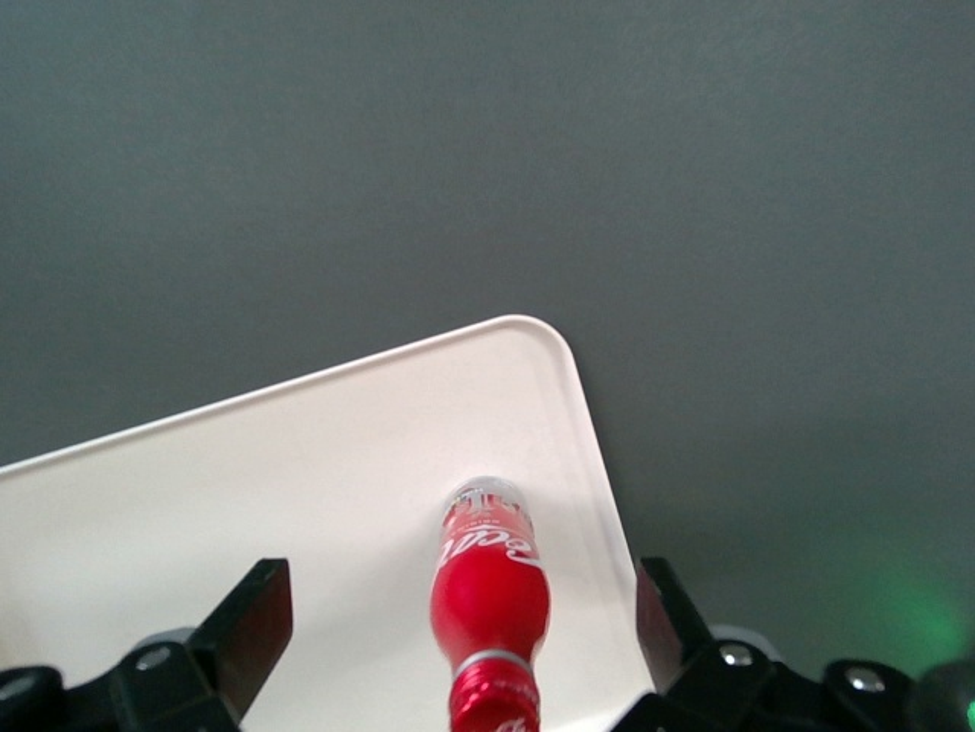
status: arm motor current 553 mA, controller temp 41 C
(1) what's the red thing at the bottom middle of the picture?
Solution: it's a coca-cola bottle.
(2) Forward distance along the tool axis, fingertips to the coke bottle at (491, 577) in cm? A rough figure will do. Answer in a sentence.
Solution: The gripper's remaining advance to be level with the coke bottle at (491, 577) is 5 centimeters.
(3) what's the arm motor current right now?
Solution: the arm motor current is 553 mA.
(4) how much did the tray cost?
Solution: can't tell from the photo
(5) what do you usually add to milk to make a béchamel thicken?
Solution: a roux of butter and flour
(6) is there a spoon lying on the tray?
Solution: no, there isn't
